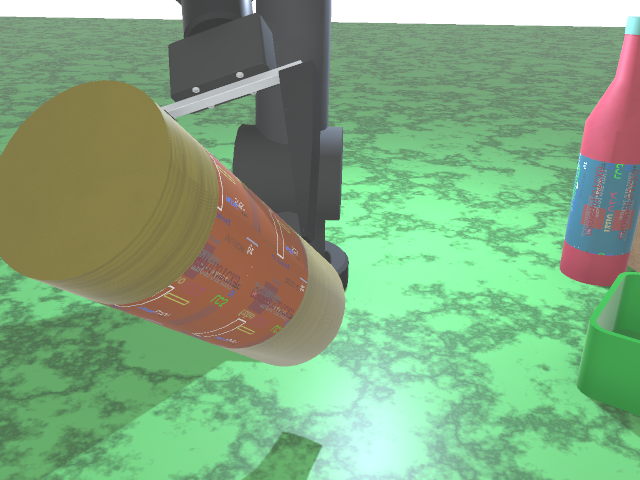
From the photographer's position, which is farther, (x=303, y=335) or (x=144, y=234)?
(x=303, y=335)

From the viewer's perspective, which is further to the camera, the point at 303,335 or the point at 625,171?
the point at 625,171

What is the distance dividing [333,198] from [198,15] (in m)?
0.258

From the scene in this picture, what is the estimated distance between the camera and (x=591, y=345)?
53.8 cm

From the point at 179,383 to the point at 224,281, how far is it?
0.298 meters

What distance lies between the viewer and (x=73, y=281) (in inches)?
9.49

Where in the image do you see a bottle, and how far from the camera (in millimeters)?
(159, 228), 242 millimeters

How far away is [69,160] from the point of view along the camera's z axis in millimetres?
257

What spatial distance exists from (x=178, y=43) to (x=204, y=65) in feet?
0.109

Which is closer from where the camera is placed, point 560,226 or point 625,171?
point 625,171

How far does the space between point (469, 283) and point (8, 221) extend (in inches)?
23.02

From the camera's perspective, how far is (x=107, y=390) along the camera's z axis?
55.0 cm

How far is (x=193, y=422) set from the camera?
0.513m

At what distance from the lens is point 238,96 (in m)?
0.445

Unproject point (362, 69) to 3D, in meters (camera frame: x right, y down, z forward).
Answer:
(0.165, -0.660, 2.434)

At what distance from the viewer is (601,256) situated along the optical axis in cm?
73.7

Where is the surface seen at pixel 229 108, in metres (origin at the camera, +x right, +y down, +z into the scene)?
(-0.245, -0.355, 1.698)

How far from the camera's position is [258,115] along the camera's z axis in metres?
0.662
